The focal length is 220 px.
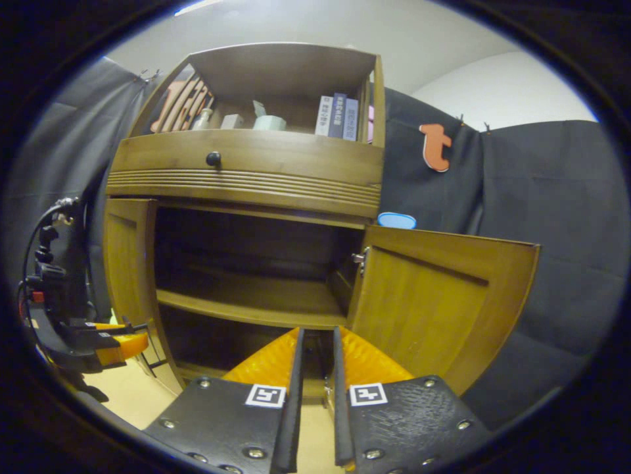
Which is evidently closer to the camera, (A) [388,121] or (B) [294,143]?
(B) [294,143]

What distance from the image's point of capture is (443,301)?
0.500ft

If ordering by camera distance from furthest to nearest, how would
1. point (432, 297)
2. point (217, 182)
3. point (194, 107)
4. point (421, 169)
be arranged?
point (421, 169) → point (194, 107) → point (217, 182) → point (432, 297)

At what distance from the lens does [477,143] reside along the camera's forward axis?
29.30 inches

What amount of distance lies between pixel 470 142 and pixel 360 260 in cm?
102.4

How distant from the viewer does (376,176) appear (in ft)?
1.065

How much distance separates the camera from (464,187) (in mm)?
752

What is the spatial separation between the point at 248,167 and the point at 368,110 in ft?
1.320

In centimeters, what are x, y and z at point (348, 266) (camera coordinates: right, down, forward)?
(7.2, 7.3, 44.9)

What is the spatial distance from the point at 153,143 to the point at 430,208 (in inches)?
36.19

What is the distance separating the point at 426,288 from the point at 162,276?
62.0 cm

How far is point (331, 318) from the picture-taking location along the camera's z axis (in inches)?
15.53

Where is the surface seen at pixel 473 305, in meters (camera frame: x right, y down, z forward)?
(0.118, 0.057, 0.118)

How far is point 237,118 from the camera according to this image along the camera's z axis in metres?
0.531

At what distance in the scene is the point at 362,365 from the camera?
8.6cm

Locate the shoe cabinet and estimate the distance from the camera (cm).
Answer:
[246,191], 30.9 cm

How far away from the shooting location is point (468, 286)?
0.128 meters

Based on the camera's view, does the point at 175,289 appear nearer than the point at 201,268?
Yes
